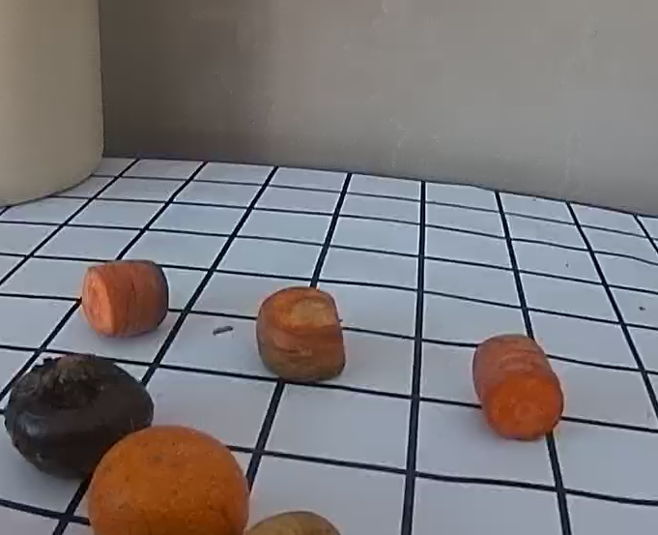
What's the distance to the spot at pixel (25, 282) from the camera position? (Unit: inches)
12.3 inches
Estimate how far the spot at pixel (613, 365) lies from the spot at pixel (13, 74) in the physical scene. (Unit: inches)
13.3 inches
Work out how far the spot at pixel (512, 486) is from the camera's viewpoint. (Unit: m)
0.209 metres
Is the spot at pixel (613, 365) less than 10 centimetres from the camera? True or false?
False
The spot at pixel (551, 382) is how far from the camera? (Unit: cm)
22.4 centimetres
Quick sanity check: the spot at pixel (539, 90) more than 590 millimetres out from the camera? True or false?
False
